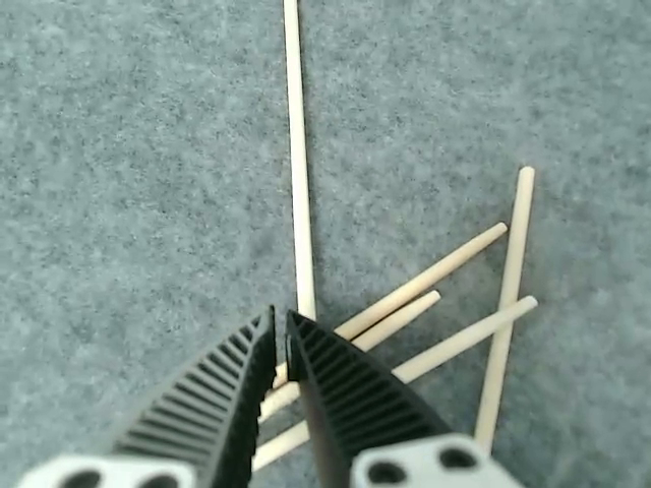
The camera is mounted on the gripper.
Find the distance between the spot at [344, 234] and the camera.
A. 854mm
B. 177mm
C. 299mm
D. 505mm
B. 177mm
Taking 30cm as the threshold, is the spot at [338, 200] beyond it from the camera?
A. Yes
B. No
B. No
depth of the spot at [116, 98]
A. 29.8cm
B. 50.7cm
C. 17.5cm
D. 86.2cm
C. 17.5cm
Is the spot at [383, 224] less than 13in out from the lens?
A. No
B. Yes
B. Yes
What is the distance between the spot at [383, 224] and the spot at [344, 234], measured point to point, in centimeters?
1.6cm
